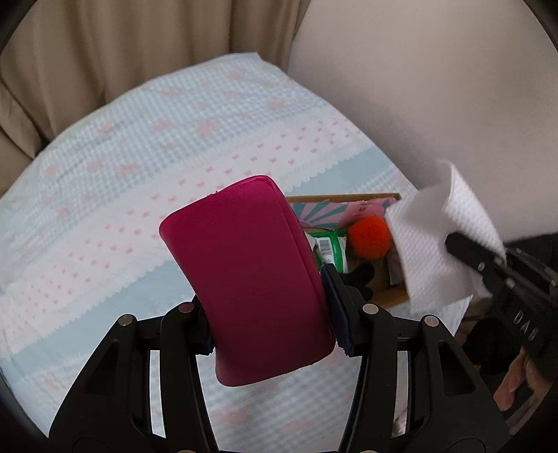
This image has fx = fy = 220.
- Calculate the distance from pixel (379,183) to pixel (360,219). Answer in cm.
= 16.4
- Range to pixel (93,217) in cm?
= 34.2
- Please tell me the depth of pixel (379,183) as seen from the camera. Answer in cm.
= 44.5
